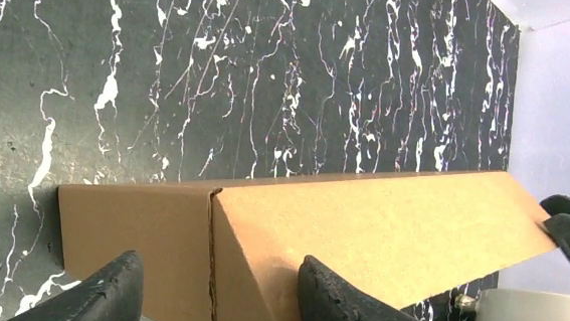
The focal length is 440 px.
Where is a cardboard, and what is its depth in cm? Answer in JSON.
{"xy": [414, 233], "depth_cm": 19.5}
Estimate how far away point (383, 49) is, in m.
0.526
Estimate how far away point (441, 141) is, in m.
0.612
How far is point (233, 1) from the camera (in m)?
0.388
